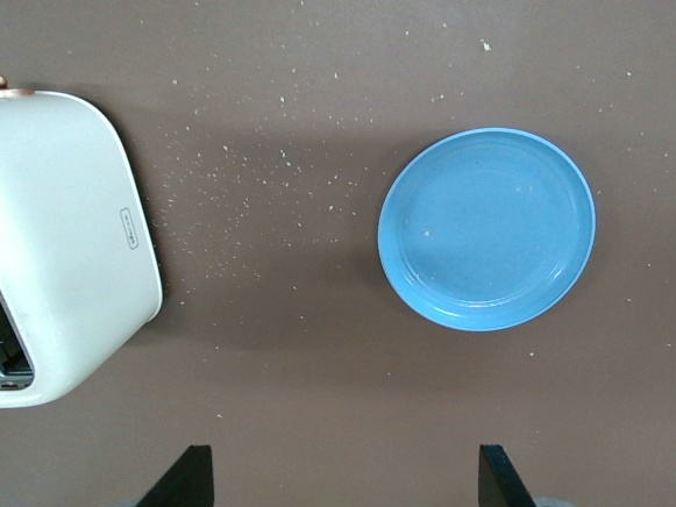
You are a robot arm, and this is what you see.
- Should the operator aim the camera further right or left to frame the white toaster in the middle?
= left
- If the wrist turned the camera toward the white toaster, would it be turning right or left?
= left
